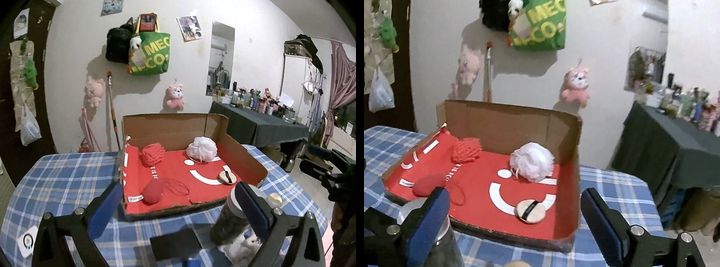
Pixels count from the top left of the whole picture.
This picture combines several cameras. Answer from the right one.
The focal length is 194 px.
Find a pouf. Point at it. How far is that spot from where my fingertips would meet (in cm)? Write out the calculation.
Where the fingertips would meet: pixel (515, 191), depth ~ 12.9 cm
Pouf: pixel (531, 161), depth ~ 40.7 cm
Forward = object depth - fingertip depth = 40.7 - 12.9 = 27.8 cm
Right of the fingertips ~ 3.6 cm
Down from the fingertips ~ 1.4 cm
Straight-line distance = sqrt(forward**2 + right**2 + down**2) = sqrt(27.8**2 + 3.6**2 + 1.4**2) = 28.1 cm
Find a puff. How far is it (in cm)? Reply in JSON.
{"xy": [531, 211], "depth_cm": 32.5}
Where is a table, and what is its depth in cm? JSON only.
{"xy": [609, 189], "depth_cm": 40.0}
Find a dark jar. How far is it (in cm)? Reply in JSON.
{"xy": [445, 251], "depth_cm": 17.8}
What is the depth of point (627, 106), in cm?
117.0
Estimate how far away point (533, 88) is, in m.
1.317
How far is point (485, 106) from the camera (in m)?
0.474
